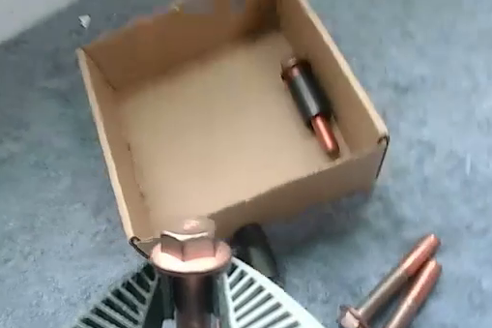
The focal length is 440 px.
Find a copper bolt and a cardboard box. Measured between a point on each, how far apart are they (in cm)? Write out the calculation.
Copper bolt: pixel (355, 319), depth ≈ 23.3 cm
Cardboard box: pixel (204, 135), depth ≈ 31.4 cm
Offset in the image plane ≈ 13.5 cm
Depth offset = 31.4 - 23.3 = 8.1 cm
Total distance = sqrt(offset in the image plane^2 + depth offset^2) = sqrt(13.5^2 + 8.1^2) = 15.7 cm
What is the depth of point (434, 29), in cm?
30.5
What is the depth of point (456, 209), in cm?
25.8
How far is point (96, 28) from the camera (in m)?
0.383
